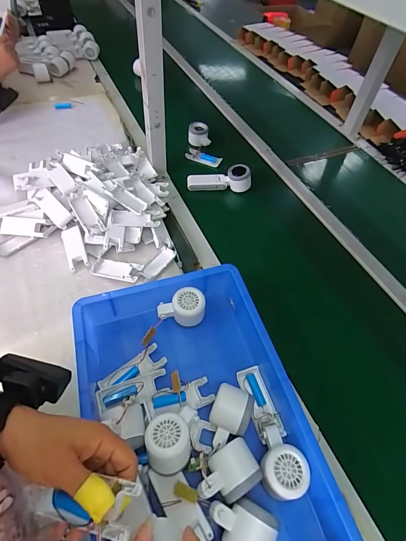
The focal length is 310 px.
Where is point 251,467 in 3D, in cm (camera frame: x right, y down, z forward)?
(6.3, 25.0, 42.8)

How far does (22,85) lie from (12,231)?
724mm

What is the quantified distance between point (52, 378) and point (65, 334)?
23.0cm

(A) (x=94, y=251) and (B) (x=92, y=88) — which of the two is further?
(B) (x=92, y=88)

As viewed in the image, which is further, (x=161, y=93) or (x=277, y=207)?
(x=277, y=207)

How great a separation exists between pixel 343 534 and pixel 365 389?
0.232 meters

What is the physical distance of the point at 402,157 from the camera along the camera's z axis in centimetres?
95.2

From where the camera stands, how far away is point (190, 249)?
689mm

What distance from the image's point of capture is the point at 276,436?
1.517 ft

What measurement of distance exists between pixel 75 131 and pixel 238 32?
121.4cm

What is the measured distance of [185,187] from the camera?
830mm

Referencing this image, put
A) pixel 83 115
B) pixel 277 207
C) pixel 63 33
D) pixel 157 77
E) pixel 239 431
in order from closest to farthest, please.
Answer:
1. pixel 239 431
2. pixel 157 77
3. pixel 277 207
4. pixel 83 115
5. pixel 63 33

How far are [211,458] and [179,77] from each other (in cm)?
135.2

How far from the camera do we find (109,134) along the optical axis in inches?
34.81

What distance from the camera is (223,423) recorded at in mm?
465

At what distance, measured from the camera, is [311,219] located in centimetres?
77.3

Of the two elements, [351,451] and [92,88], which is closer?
[351,451]

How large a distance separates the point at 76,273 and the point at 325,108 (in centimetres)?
109.9

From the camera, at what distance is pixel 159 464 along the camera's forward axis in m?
0.425

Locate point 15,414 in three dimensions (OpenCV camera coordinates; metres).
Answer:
(-0.171, 0.129, 0.303)

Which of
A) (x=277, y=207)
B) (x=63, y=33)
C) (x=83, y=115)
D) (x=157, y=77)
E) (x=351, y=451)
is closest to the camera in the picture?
(x=351, y=451)

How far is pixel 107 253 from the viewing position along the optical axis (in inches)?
26.03

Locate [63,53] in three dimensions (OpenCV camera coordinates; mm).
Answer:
(-525, -818, 1110)
